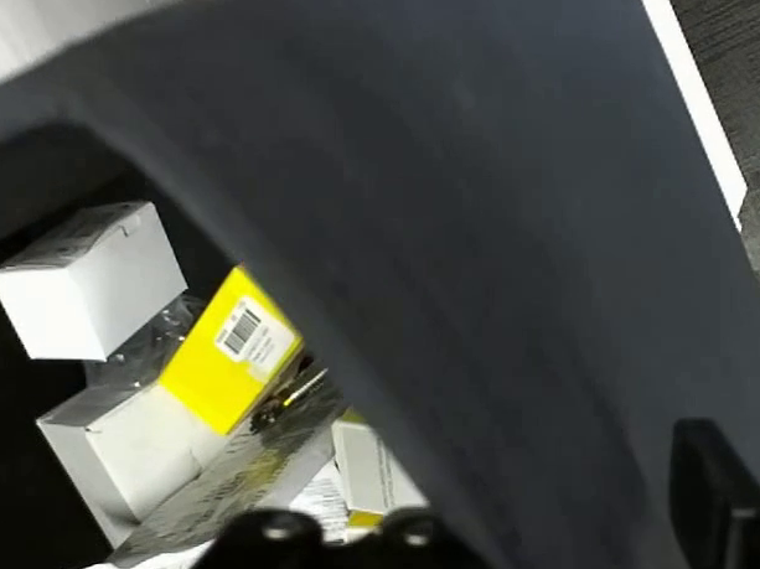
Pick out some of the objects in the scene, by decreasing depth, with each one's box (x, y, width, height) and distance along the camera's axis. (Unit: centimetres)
- clear plastic packaging: [84, 293, 122, 95], 49.6 cm
- white cardboard box: [37, 383, 189, 164], 47.4 cm
- yellow box: [160, 268, 141, 166], 44.7 cm

